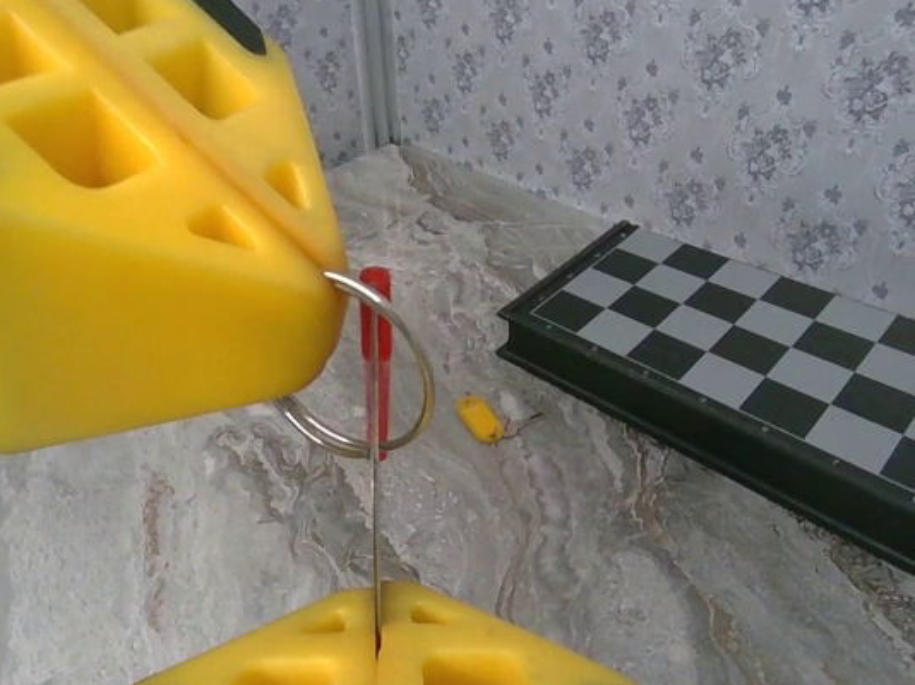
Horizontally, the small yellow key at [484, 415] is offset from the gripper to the right.
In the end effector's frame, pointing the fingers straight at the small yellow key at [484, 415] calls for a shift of 0.084 m right and 0.167 m down.
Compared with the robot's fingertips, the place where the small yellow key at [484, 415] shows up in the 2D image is higher.
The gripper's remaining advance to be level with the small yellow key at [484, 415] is 0.356 m.
